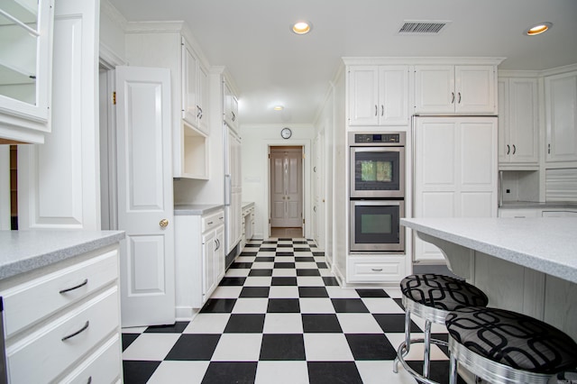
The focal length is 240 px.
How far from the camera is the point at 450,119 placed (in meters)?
2.58

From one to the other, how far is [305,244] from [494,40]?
12.8 ft

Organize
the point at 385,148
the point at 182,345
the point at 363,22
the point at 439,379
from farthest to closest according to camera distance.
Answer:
1. the point at 385,148
2. the point at 363,22
3. the point at 182,345
4. the point at 439,379

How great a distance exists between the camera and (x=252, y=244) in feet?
15.7

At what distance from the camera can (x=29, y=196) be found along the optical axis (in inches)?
44.1

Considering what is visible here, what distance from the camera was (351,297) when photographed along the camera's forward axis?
8.04 ft

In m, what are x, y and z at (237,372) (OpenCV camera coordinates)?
(-0.30, 1.05, 1.42)

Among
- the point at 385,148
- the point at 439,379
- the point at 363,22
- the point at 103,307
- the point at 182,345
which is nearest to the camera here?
the point at 103,307

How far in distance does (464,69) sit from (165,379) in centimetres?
371

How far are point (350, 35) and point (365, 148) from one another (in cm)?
106

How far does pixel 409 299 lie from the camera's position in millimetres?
1150

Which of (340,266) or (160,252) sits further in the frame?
(340,266)

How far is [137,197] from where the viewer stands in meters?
1.85

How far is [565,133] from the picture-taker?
9.16 feet

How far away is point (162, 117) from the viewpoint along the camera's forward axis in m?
1.85

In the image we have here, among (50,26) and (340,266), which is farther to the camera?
(340,266)

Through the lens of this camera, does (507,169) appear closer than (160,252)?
No

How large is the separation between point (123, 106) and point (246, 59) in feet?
4.58

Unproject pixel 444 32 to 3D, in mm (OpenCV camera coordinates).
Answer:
(1397, -1429, 2188)

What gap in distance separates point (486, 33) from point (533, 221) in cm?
189

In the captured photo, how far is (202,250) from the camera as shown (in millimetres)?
2070

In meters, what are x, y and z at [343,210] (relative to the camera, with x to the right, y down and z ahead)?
(0.62, 0.21, 2.74)

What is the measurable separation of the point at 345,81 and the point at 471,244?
7.37 ft
